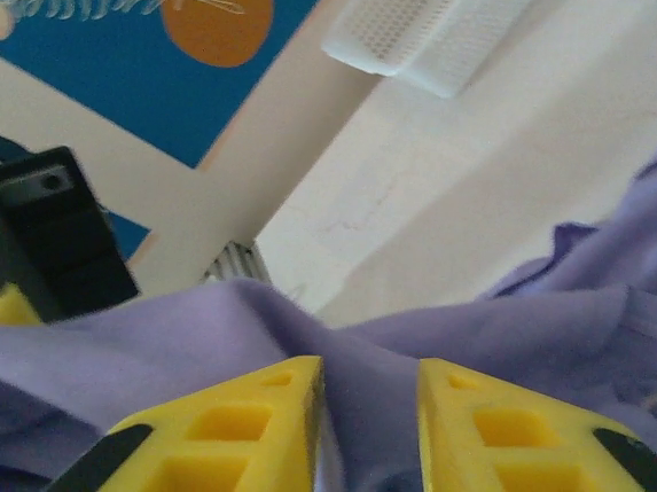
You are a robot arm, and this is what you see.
How should I move, left or right, to get my gripper in line with the lavender fabric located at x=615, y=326?

Right

